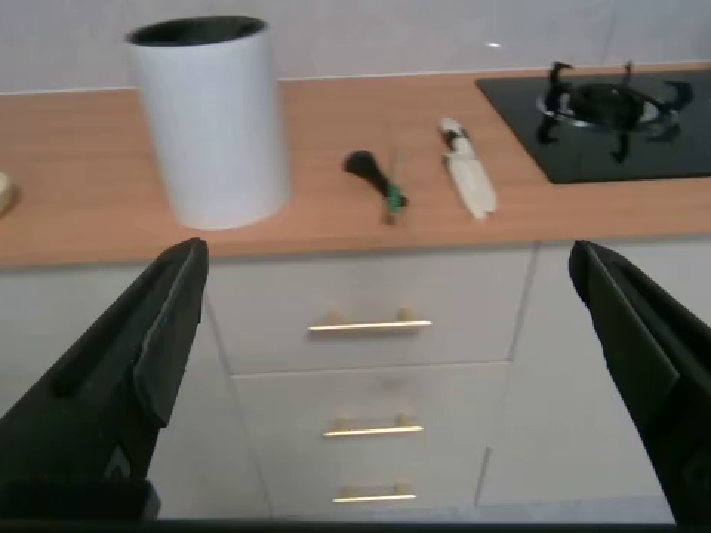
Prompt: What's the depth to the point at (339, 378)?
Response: The z-distance from the camera to the point at (339, 378) is 667 mm.

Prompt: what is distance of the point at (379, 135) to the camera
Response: Relative to the camera, the point at (379, 135) sits at a depth of 705 mm.

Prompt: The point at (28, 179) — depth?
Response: The distance between the camera and the point at (28, 179) comes out to 645 mm.

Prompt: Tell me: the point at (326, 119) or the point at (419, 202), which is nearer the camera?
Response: Between the point at (326, 119) and the point at (419, 202), the one that comes first in depth is the point at (419, 202).

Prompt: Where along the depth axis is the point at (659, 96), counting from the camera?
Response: The distance between the camera and the point at (659, 96) comes out to 754 mm.

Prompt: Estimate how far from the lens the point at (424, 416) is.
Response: The point at (424, 416) lies at roughly 729 mm from the camera.

